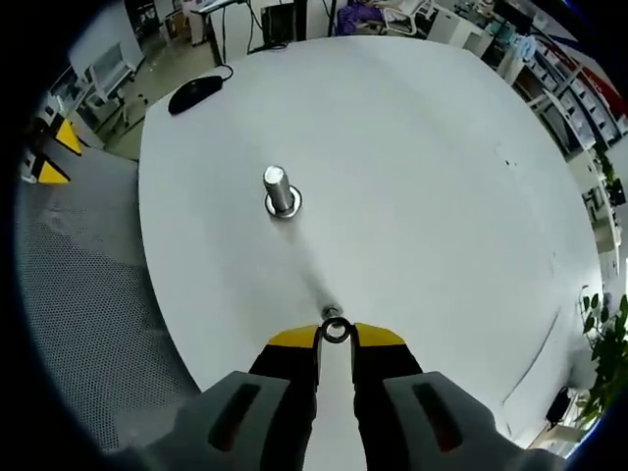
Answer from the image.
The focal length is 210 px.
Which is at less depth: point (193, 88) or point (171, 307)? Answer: In this photo, of point (193, 88) and point (171, 307), the one closer to the camera is point (171, 307).
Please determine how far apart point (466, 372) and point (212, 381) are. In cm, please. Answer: Going straight from point (466, 372) to point (212, 381) covers 29.8 cm.
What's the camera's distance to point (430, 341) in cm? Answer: From the viewpoint of this photo, point (430, 341) is 18.2 cm away.
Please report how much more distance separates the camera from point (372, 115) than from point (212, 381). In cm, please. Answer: Along the optical axis, point (372, 115) is offset behind point (212, 381) by 10.4 cm.
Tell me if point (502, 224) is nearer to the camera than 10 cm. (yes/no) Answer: No
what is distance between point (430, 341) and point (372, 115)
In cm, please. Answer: The estimated distance from point (372, 115) to point (430, 341) is 30.2 cm.
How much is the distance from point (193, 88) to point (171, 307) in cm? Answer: The straight-line distance between point (193, 88) and point (171, 307) is 35.6 cm.
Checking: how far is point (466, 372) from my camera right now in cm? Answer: Point (466, 372) lies at roughly 17.0 cm from the camera.
